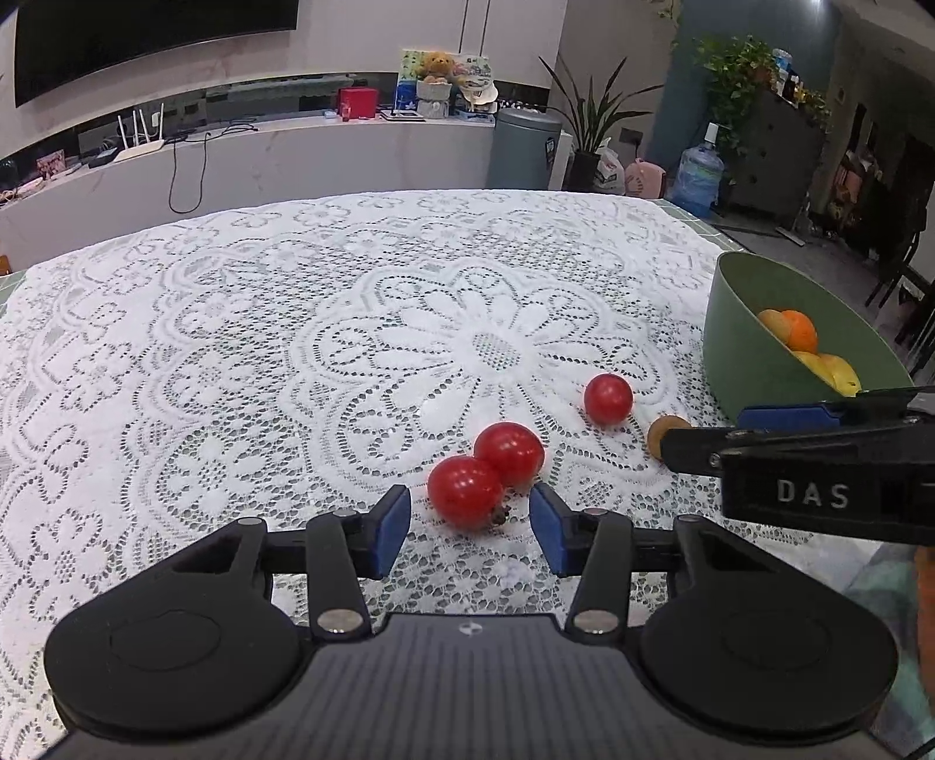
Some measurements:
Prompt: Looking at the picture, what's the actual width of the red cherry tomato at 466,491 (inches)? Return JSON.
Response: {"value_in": 1.2}

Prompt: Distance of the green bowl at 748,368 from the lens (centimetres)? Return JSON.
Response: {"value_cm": 21.6}

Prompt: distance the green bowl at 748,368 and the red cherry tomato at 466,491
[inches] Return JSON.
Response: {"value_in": 7.0}

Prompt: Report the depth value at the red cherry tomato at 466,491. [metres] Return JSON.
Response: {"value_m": 0.173}

